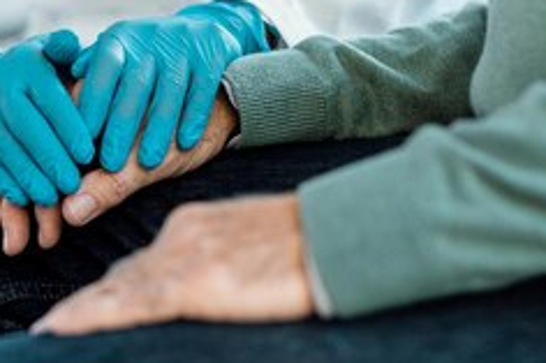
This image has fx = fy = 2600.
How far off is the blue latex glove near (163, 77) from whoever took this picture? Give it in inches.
The blue latex glove near (163, 77) sits about 71.8 in away.

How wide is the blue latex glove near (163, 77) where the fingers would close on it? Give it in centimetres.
I'd say 9.9 cm.

